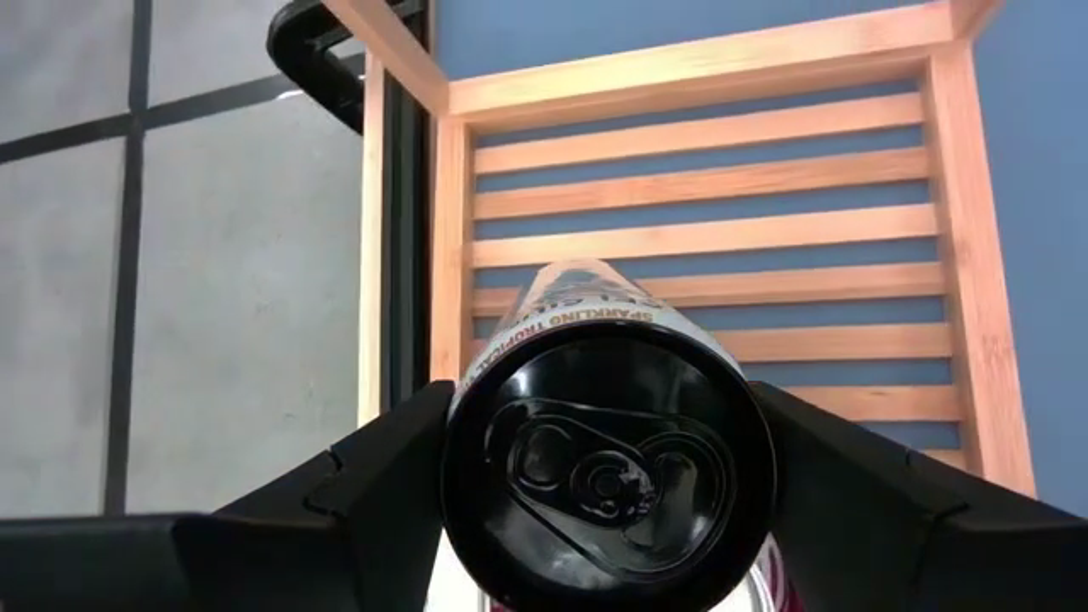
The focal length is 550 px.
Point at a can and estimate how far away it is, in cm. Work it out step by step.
Position in the image: (607, 446)
Edge pixels: (447, 437), (770, 437)
Size in the image = 770 − 447 = 323 px
True size ≈ 5.1 cm
Depth = focal length × true size / size in the image = 550 × 5.1 / 323 = 8.7 cm
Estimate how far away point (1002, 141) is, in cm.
24.3
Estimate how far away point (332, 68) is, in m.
0.34
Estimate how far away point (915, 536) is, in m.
0.06
